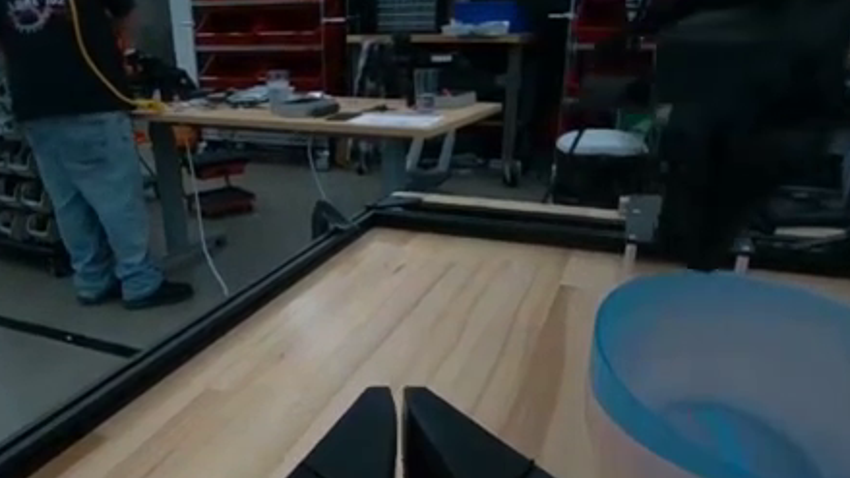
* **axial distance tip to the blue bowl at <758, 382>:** 23.6 centimeters
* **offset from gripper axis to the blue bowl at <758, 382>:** right by 23.0 centimeters; down by 10.9 centimeters
